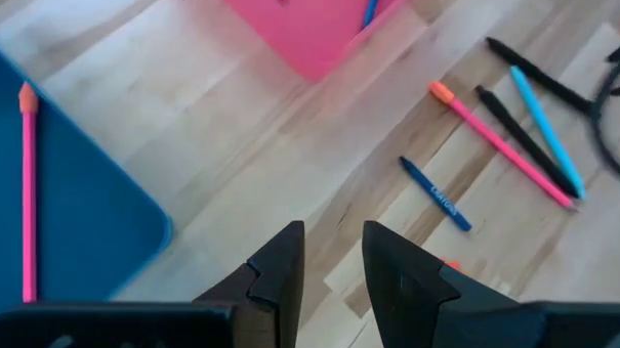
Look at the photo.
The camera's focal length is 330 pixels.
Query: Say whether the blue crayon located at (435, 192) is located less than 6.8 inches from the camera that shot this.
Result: No.
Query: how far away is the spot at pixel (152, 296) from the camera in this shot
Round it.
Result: Approximately 10 inches.
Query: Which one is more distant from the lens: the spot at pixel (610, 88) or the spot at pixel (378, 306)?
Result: The spot at pixel (610, 88).
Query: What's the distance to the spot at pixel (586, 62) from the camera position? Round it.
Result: Approximately 14 inches.
